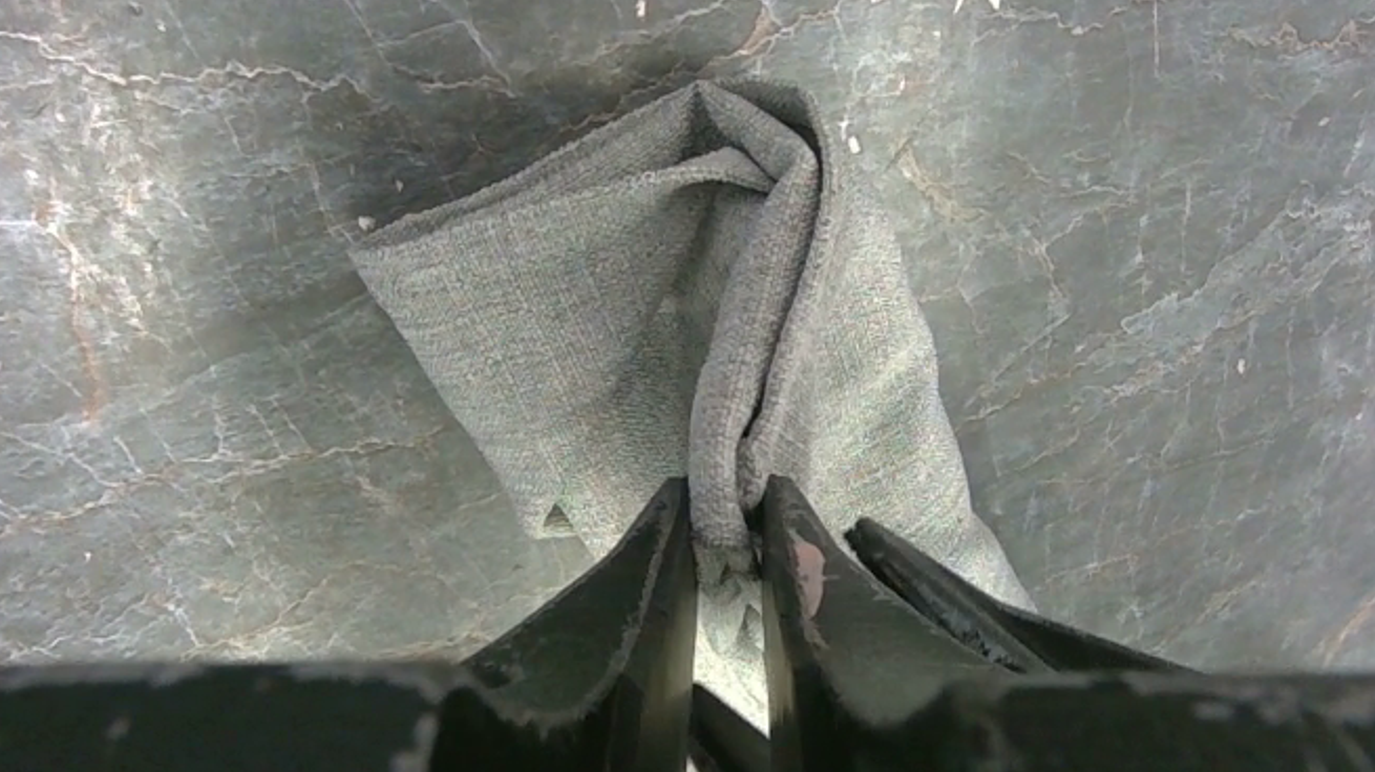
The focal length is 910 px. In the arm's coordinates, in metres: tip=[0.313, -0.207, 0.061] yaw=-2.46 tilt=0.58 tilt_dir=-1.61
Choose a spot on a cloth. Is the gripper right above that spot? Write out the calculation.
Cloth: at (653, 309)
Where the gripper would land: (661, 409)
Offset right in the picture ≈ -0.001 m
Offset up in the picture ≈ 0.021 m
Picture right, in the arm's axes = (cos(yaw), sin(yaw)) = (cos(-2.46), sin(-2.46)) = (-0.777, -0.630)
Picture up, in the arm's axes = (-sin(yaw), cos(yaw)) = (0.630, -0.777)
Move = offset right × picture right + offset up × picture up = -0.001 × (-0.777, -0.630) + 0.021 × (0.630, -0.777) = (0.014, -0.016) m
Goal = tip + move = (0.313, -0.207) + (0.014, -0.016) = (0.327, -0.223) m
Distance to move = √(0.014² + (-0.016)²) = 0.021 m
Lined up (within 0.02 m)? 0.021 ≥ 0.02, so no
